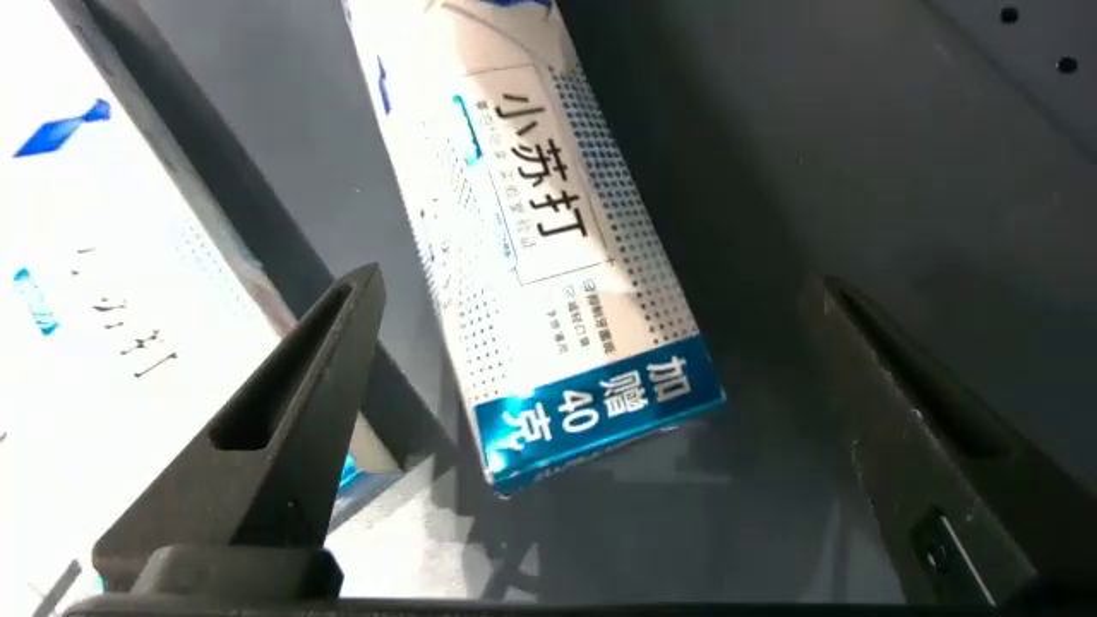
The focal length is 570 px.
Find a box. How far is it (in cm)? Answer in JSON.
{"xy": [585, 371], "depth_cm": 11.6}
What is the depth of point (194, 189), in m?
0.156
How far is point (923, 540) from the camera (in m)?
0.083
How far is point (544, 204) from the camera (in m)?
0.124
